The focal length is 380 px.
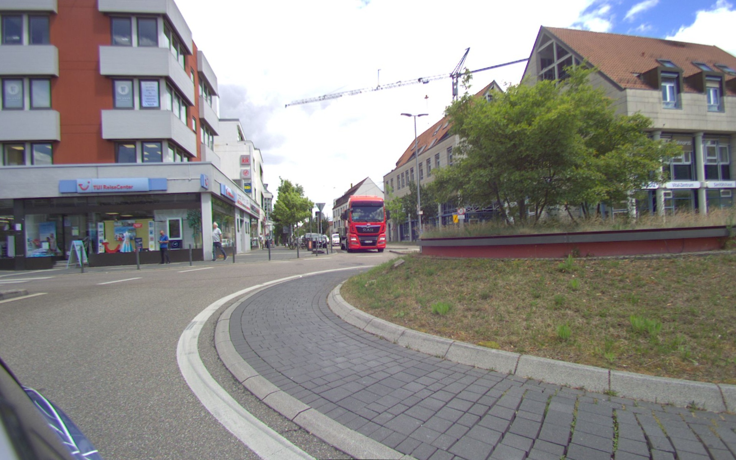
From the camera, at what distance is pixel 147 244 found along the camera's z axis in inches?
794

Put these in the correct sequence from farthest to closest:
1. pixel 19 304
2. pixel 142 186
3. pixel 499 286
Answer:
pixel 142 186 → pixel 19 304 → pixel 499 286

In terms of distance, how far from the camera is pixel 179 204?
19.8 m

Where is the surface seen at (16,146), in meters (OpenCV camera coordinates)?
(-20.42, -4.70, 22.56)

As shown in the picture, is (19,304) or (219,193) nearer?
(19,304)

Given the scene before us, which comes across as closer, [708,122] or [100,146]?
[100,146]

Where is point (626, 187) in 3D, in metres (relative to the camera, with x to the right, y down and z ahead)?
(5.23, -0.79, 7.56)

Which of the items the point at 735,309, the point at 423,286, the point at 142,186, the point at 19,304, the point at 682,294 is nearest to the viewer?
the point at 735,309

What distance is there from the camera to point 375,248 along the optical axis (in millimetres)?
25254

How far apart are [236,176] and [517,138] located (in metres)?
39.4

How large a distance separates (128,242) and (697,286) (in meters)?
22.0

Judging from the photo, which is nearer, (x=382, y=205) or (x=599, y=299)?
(x=599, y=299)

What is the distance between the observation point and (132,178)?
19.4 metres

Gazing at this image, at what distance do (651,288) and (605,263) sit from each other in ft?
3.36

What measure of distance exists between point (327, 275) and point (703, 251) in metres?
9.16

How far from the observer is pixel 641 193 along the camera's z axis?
8.63 metres

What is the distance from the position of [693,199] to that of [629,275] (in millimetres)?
26827

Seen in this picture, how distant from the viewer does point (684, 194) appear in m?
28.9

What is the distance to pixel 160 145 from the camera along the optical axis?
74.4 ft

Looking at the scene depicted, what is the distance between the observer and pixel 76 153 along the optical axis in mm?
21985

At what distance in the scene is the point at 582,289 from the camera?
5.04m

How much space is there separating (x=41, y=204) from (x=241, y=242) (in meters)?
14.0

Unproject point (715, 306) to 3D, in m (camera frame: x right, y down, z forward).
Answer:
(3.94, 0.84, 4.26)
